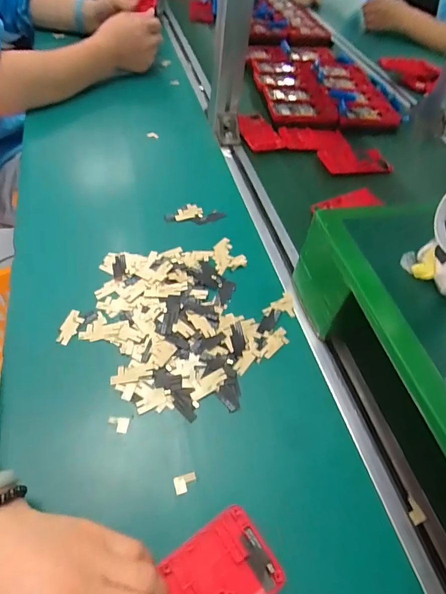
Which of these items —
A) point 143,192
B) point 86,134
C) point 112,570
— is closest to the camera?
point 112,570

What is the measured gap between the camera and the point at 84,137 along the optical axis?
68.8 centimetres

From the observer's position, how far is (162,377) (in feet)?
1.197

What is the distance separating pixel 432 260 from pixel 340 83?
0.604 metres

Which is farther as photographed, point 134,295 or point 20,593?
point 134,295

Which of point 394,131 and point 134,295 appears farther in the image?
point 394,131

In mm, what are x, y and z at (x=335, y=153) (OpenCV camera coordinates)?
(189, -242, 637)

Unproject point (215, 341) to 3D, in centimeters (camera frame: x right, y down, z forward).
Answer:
(-0.8, 4.6, 39.3)

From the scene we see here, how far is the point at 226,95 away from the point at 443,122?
44.4cm

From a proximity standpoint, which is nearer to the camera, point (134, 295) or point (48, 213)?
point (134, 295)

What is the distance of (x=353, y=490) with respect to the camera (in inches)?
18.67

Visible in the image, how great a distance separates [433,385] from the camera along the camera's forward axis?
314 millimetres

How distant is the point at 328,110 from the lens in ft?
2.284

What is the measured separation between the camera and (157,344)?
0.382m

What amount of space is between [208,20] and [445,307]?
1.048 m

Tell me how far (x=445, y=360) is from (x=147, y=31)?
72.8cm

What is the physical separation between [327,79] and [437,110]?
0.219 metres

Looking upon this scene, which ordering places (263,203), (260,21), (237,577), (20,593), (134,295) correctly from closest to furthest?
(20,593)
(237,577)
(134,295)
(263,203)
(260,21)

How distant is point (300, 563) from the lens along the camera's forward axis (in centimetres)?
45.3

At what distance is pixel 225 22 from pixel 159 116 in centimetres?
21.1

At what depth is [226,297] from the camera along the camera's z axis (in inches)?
17.02

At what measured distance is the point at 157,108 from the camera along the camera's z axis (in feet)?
2.333

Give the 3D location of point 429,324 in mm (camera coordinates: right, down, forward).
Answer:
(184, 24, 338)
